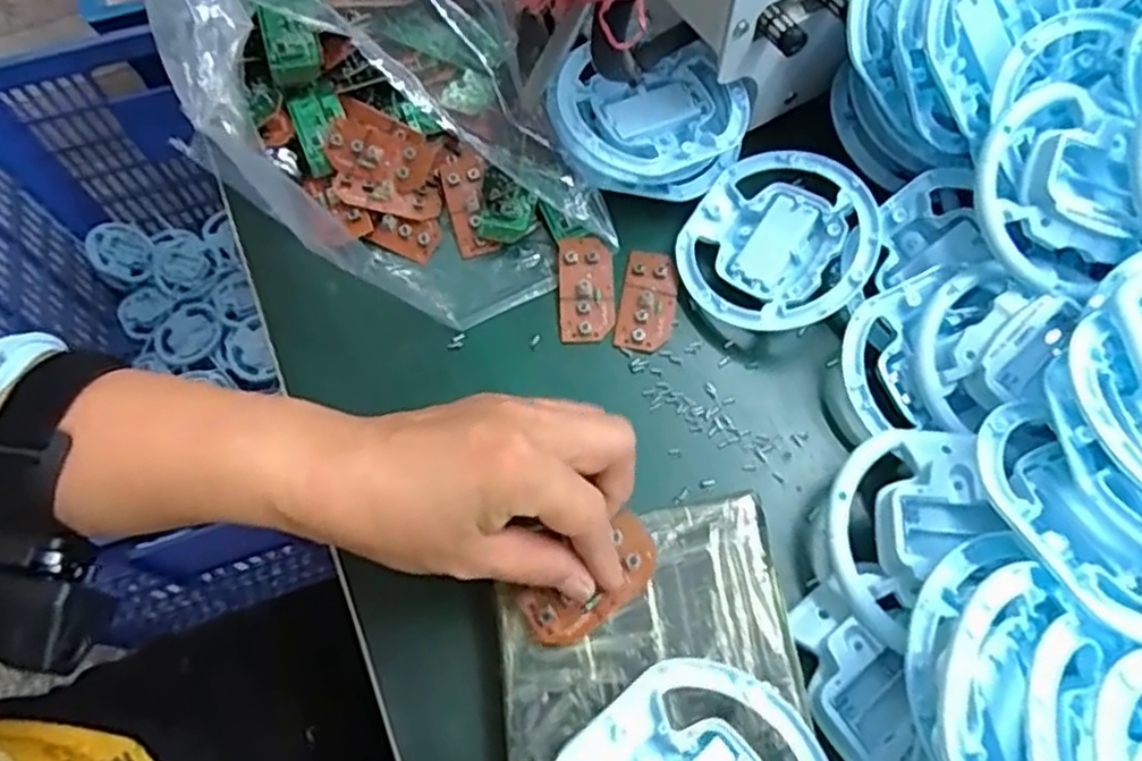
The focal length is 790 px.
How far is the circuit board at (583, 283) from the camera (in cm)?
43.7
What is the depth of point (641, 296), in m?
0.432
